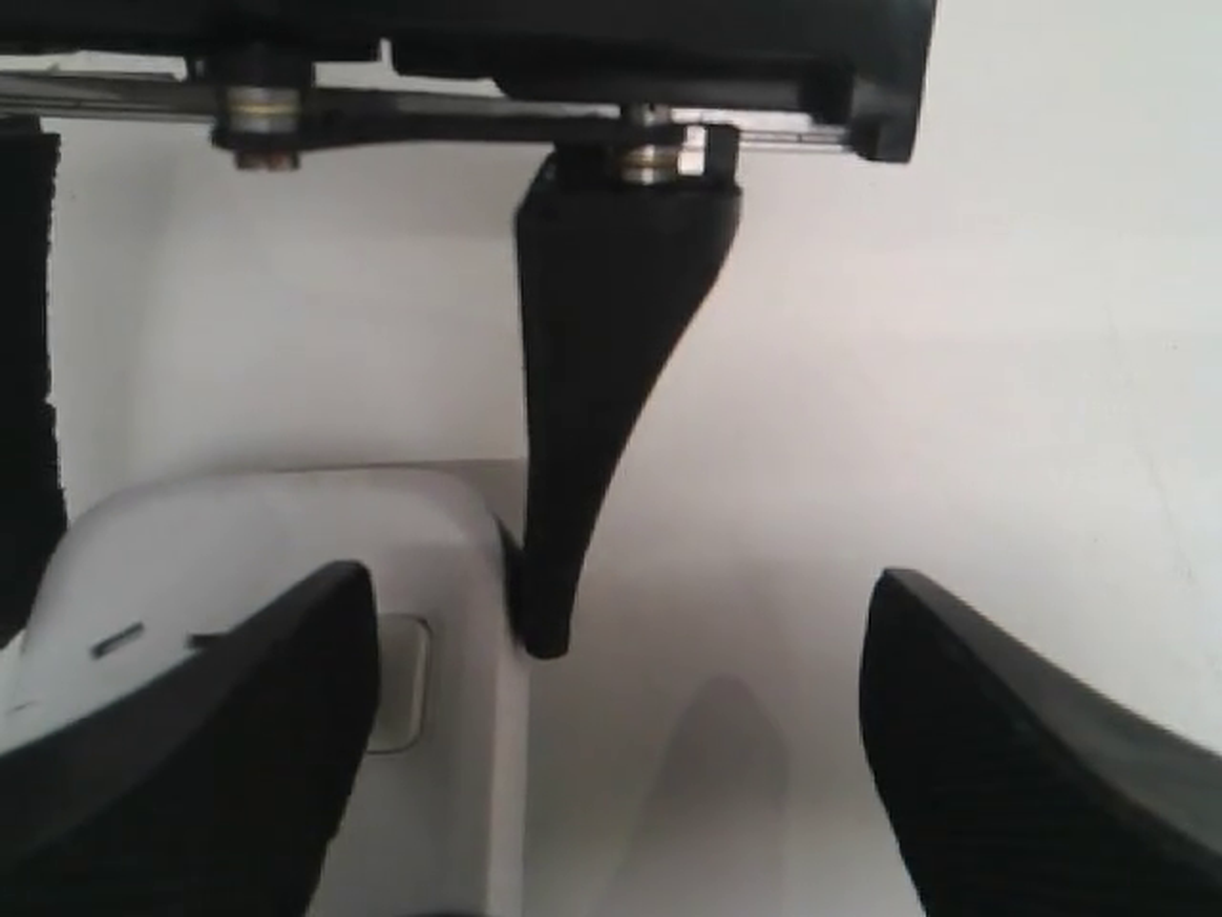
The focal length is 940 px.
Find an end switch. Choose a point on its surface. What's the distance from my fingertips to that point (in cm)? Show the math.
Where the fingertips would meet: at (621, 678), depth ~ 12.0 cm
End switch: at (403, 684), depth ~ 12.8 cm
Ahead = object depth - fingertip depth = 12.8 - 12.0 = 0.8 cm
Right of the fingertips ~ -2.9 cm
Down from the fingertips ~ 0.3 cm
Straight-line distance = sqrt(ahead**2 + right**2 + down**2) = sqrt(0.8**2 + (-2.9)**2 + 0.3**2) = 3.0 cm
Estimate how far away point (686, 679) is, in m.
0.15
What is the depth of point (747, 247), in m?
0.19
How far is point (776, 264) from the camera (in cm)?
18.4
